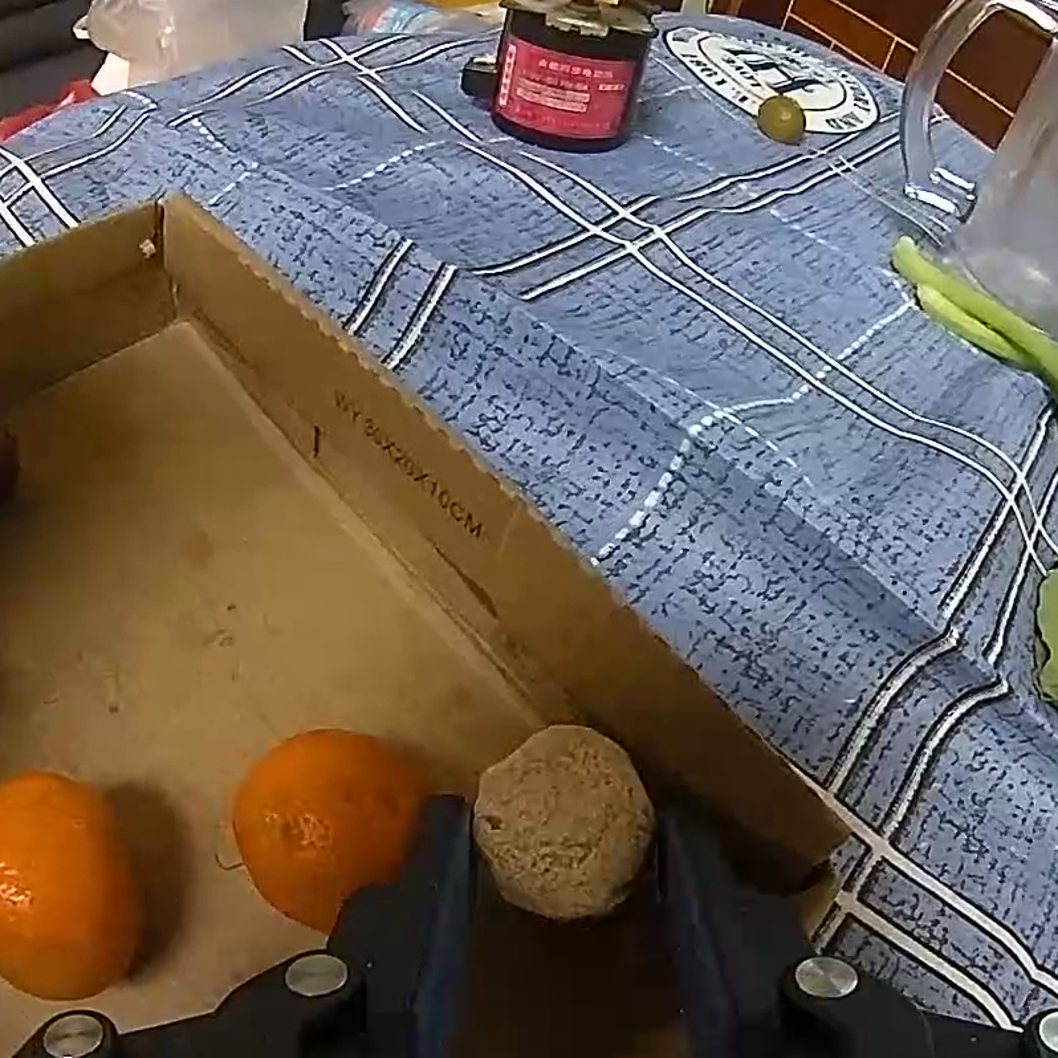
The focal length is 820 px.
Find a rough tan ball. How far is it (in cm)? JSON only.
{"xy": [566, 822], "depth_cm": 11.3}
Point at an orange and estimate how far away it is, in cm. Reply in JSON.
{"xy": [321, 822], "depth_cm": 10.8}
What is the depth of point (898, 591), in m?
0.161
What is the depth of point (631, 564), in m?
0.178
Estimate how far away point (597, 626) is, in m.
0.126
